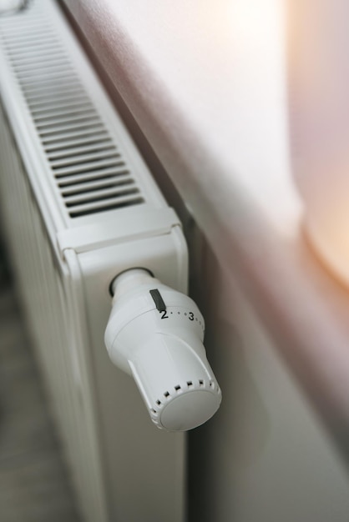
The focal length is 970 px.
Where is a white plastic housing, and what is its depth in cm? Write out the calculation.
Pixel: (162, 351)
Endpoints: (127, 273), (195, 426)
Size in pixels = √((195 - 127)² + (426 - 273)²) = 167 px
True size ≈ 8.3 cm
Depth = focal length × true size / size in pixels = 970 × 8.3 / 167 = 48.2 cm
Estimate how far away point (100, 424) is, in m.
0.596
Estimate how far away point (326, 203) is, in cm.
35.8
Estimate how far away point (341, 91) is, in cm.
34.5
